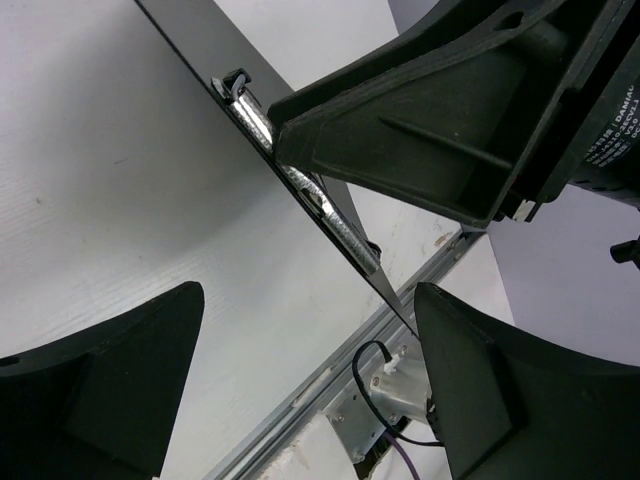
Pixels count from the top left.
> What distance is point (257, 428) from the camera at? (in inches) Round it. Just the number.
15
> Say which is nearer to the lens: point (168, 342) or point (290, 330).
point (168, 342)
> Let me know the depth of point (576, 69). (in inches) Round it. Just the number.
5
> i need the depth for point (99, 466)
(in inches) Round it. Just the number.
3
> In the actual world, point (257, 428) is how far from point (168, 342)? (in inches) Round it. Just the number.
12
> From this vantage point, how far off is point (508, 458)? (in inches) Round it. Just the number.
3
